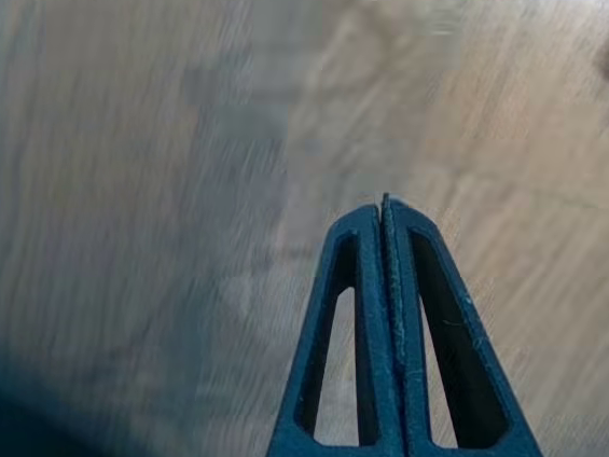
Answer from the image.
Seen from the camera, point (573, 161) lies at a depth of 40.4cm.
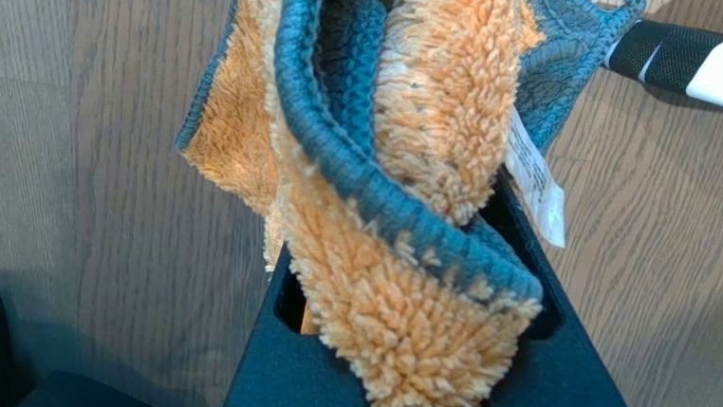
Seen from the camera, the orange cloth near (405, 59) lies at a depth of 8.5cm.
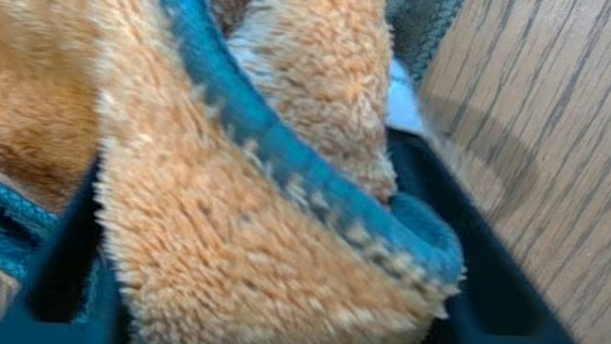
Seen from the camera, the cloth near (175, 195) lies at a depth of 7.1cm.
